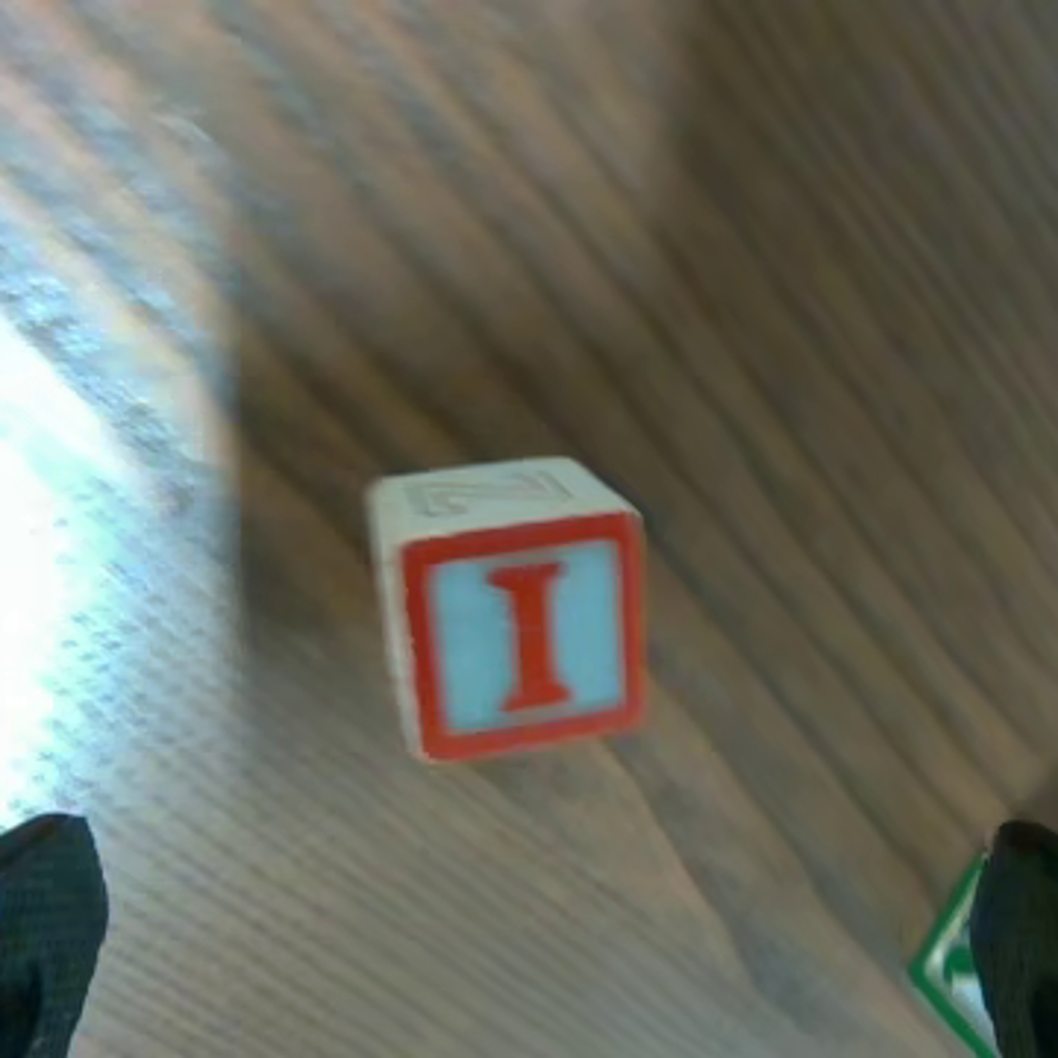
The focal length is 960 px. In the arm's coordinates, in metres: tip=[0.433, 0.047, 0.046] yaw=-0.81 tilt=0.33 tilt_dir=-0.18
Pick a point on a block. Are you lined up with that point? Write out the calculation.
Block: pixel (506, 539)
Spot straight below the gripper: (468, 747)
Offset right in the image ~ 0.004 m
Offset up in the image ~ 0.026 m
Image right, in the arm's axes = (cos(yaw), sin(yaw)) = (cos(-0.81), sin(-0.81)) = (0.689, -0.724)
Image up, in the arm's axes = (-sin(yaw), cos(yaw)) = (0.724, 0.689)
Move = offset right * image right + offset up * image up = 0.004 * (0.689, -0.724) + 0.026 * (0.724, 0.689) = (0.022, 0.015) m
Goal = tip + move = (0.433, 0.047) + (0.022, 0.015) = (0.455, 0.062) m
Length of the move = sqrt(0.022**2 + 0.015**2) = 0.027 m
Lined up (within 0.02 m)? 0.027 >= 0.02, so no
